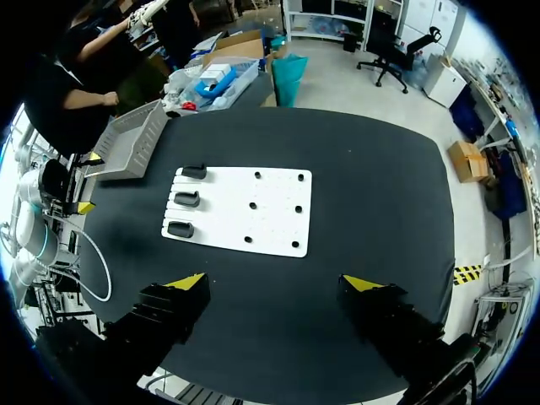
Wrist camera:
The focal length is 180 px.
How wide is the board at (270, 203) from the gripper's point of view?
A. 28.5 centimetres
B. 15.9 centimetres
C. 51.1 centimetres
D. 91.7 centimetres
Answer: B.
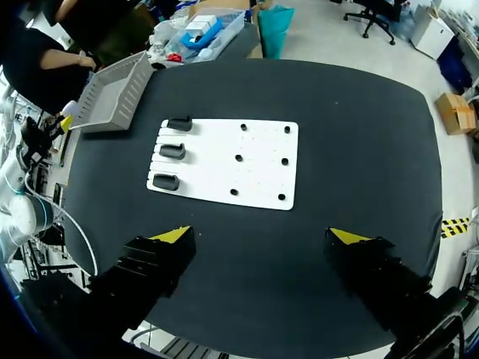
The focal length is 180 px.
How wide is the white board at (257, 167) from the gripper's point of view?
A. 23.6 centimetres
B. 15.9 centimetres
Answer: B.
